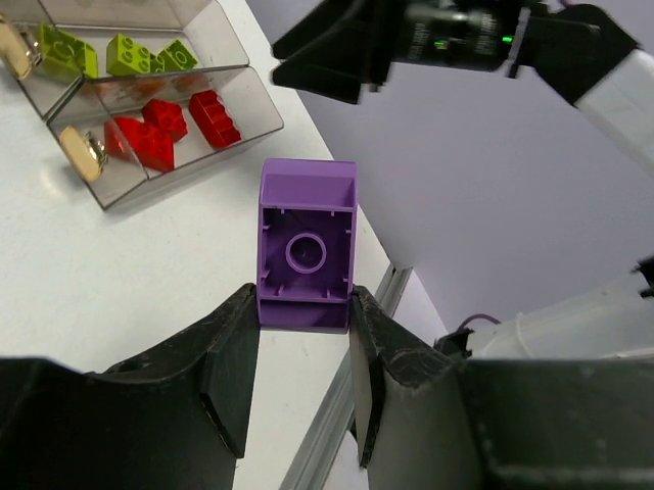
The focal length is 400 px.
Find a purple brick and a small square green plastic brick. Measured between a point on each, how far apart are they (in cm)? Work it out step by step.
Purple brick: pixel (308, 198), depth ≈ 13.4 cm
Small square green plastic brick: pixel (128, 58), depth ≈ 36.1 cm
Difference in the image plane ≈ 23.1 cm
Depth difference = 36.1 - 13.4 = 22.7 cm
Straight-line distance = √(difference in the image plane² + depth difference²) = √(23.1² + 22.7²) = 32.4 cm
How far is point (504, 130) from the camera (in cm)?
61.6
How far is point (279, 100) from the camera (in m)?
0.601
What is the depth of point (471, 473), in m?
0.038
